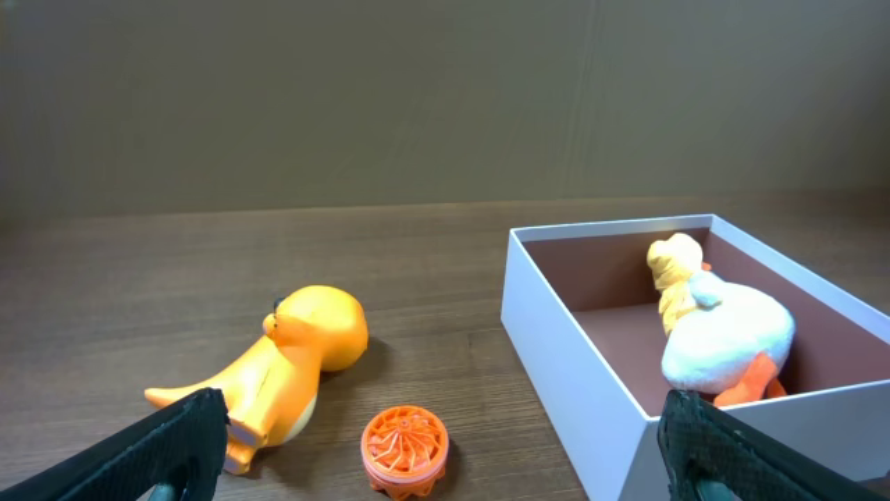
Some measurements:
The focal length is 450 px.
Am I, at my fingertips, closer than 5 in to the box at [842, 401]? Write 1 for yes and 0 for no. 0
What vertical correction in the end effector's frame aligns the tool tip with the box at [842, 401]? down 3.7 in
